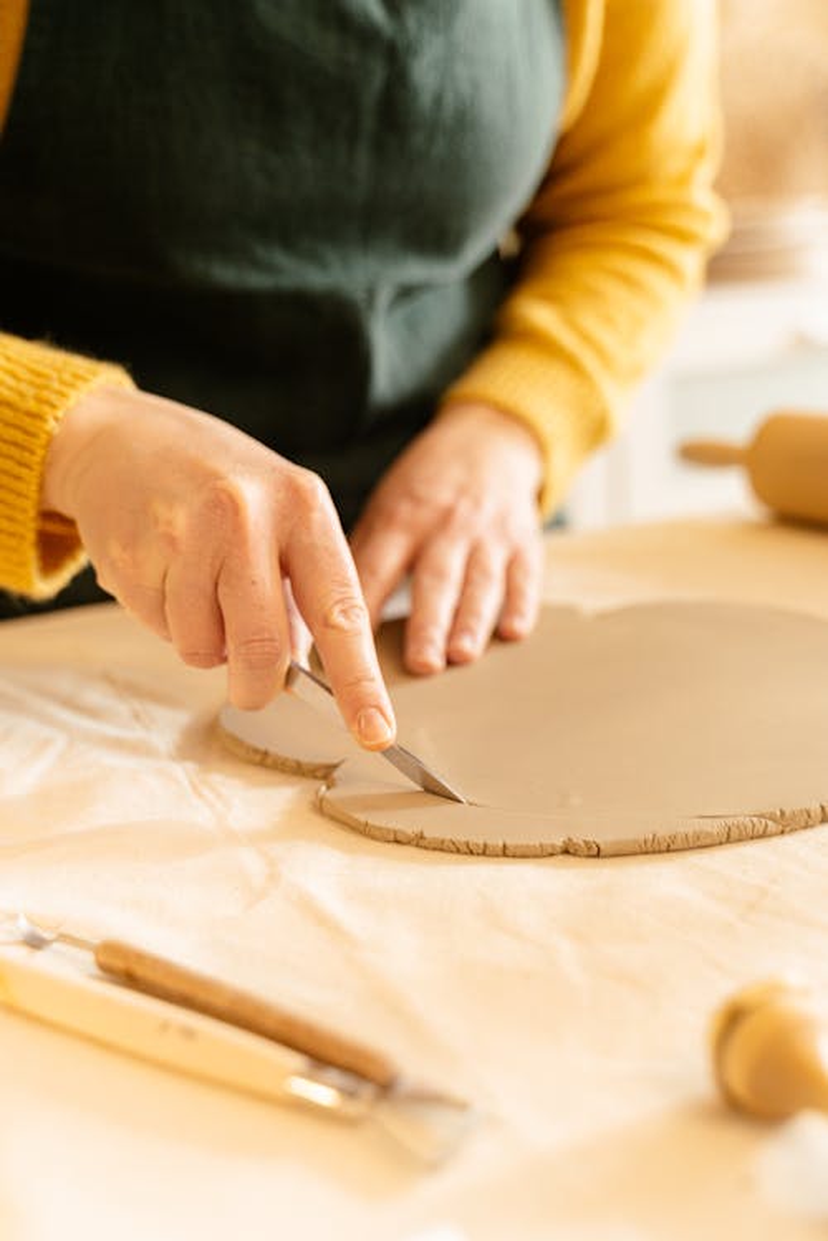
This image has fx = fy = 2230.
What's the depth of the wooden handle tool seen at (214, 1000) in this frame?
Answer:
75.7 cm
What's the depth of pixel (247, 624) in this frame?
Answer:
93.1 cm
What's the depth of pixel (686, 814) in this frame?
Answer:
90.1 cm
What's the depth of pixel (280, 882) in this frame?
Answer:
87.3 cm
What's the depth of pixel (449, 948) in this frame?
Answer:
81.9 cm
